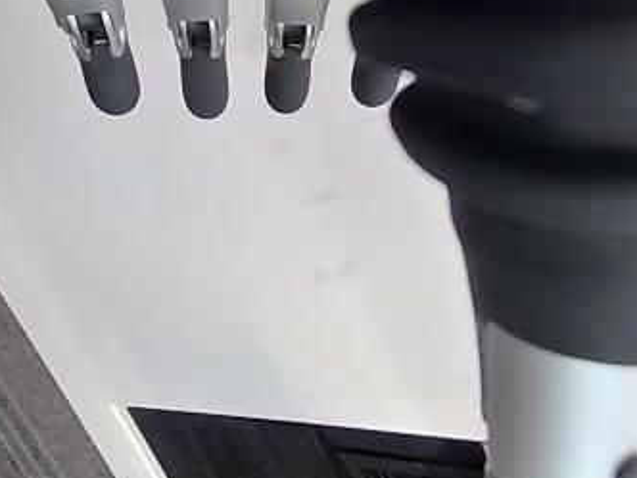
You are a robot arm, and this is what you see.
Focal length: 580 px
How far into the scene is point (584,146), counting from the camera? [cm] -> Roughly 6.3 centimetres from the viewpoint.
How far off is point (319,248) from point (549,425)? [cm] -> The distance is about 31.7 centimetres.
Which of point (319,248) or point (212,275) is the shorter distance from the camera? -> Point (319,248) is closest.
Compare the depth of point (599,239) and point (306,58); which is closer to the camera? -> That would be point (599,239).
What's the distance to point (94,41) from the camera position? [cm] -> The camera is 15.0 centimetres from point (94,41).
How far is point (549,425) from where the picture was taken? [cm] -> 8.1 centimetres or so.
